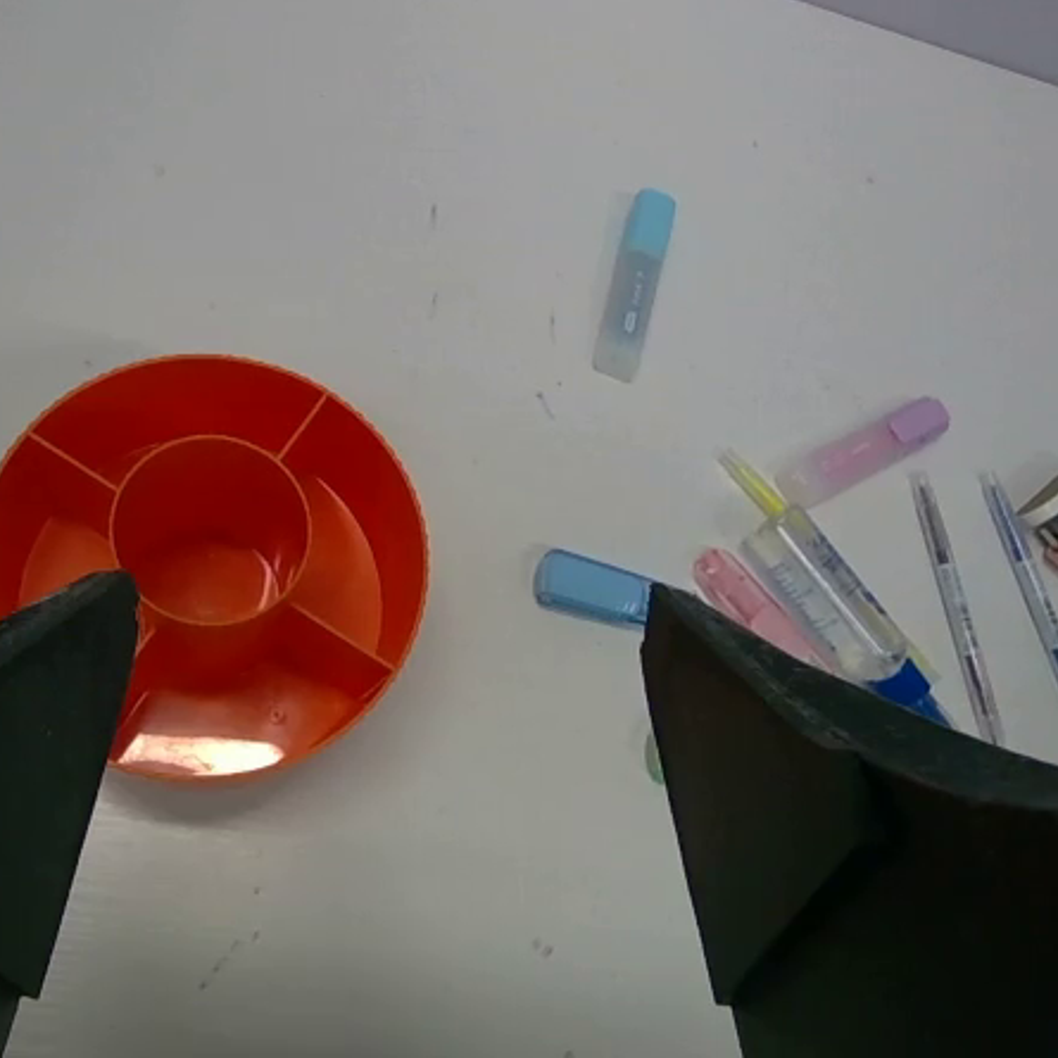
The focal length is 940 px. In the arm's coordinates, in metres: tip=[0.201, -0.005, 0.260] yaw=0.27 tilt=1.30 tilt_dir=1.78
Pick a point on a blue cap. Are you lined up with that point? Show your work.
Blue cap: pixel (650, 224)
Going straight down, the gripper lands at: (255, 778)
Error right in the image ≈ 0.188 m
Error up in the image ≈ 0.298 m
Image right, in the arm's axes = (cos(yaw), sin(yaw)) = (cos(0.27), sin(0.27)) = (0.964, 0.267)
Image up, in the arm's axes = (-sin(yaw), cos(yaw)) = (-0.267, 0.964)
Move = error right * image right + error up * image up = 0.188 * (0.964, 0.267) + 0.298 * (-0.267, 0.964) = (0.102, 0.337) m
New position = tip + move = (0.201, -0.005) + (0.102, 0.337) = (0.303, 0.332) m
Distance to move = sqrt(0.102^2 + 0.337^2) = 0.352 m
Lined up (within 0.02 m)? 0.352 >= 0.02, so no
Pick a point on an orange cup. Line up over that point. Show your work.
Orange cup: pixel (212, 517)
Going straight down, the gripper lands at: (255, 778)
Error right in the image ≈ -0.027 m
Error up in the image ≈ 0.089 m
Image right, in the arm's axes = (cos(yaw), sin(yaw)) = (cos(0.27), sin(0.27)) = (0.964, 0.267)
Image up, in the arm's axes = (-sin(yaw), cos(yaw)) = (-0.267, 0.964)
Move = error right * image right + error up * image up = -0.027 * (0.964, 0.267) + 0.089 * (-0.267, 0.964) = (-0.050, 0.079) m
New position = tip + move = (0.201, -0.005) + (-0.050, 0.079) = (0.151, 0.074) m
Distance to move = sqrt((-0.050)^2 + 0.079^2) = 0.093 m
Lined up before moving (within 0.02 m)? 0.093 >= 0.02, so no
